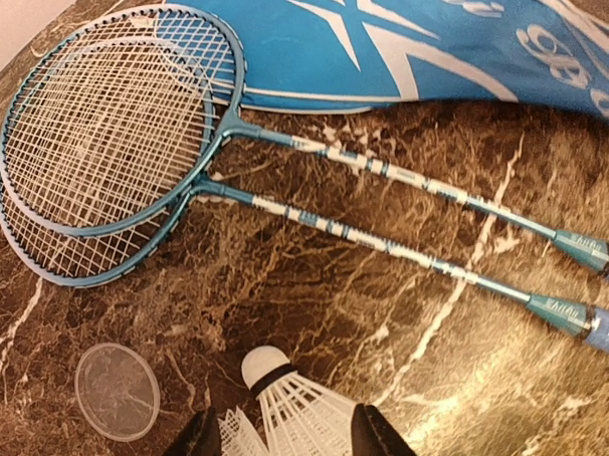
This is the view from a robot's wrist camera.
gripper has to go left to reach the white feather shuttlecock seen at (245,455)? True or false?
true
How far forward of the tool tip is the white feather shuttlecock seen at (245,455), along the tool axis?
47 millimetres
